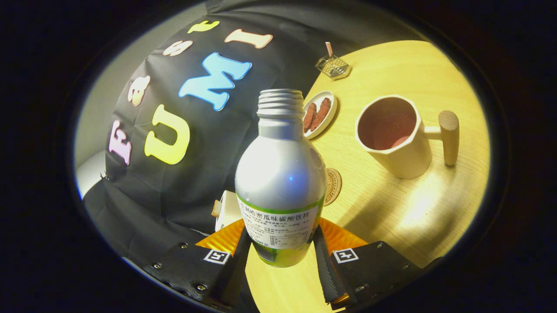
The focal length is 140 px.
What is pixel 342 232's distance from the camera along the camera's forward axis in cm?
10.2

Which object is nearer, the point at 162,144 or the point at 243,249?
the point at 243,249

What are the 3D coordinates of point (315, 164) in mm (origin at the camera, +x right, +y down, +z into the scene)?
(20, 2, 83)

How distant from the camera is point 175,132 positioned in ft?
1.85

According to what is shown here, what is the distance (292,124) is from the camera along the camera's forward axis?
0.256 feet

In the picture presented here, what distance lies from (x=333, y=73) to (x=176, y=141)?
2.666 ft

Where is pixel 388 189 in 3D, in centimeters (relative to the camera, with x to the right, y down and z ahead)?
(18.4, 5.4, 19.4)

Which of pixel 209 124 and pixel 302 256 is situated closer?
pixel 302 256

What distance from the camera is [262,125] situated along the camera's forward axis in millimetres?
81

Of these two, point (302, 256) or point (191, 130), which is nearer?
point (302, 256)

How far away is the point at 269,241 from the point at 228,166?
2.159 feet

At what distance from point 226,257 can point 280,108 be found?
109 mm

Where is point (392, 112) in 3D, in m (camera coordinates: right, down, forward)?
(0.159, -0.082, 0.148)

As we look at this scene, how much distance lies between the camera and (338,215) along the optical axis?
25.6cm

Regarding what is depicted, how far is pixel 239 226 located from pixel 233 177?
63.2cm

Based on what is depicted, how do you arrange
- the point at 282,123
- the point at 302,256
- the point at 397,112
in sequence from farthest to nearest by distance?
1. the point at 397,112
2. the point at 302,256
3. the point at 282,123

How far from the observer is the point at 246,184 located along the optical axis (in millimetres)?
79

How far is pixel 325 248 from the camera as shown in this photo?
0.269 ft

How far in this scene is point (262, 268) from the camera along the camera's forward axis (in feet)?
1.12

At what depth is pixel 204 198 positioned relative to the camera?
686 millimetres

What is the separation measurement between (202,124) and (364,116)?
69.4 centimetres

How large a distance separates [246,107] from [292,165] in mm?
691

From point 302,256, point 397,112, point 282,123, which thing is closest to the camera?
point 282,123
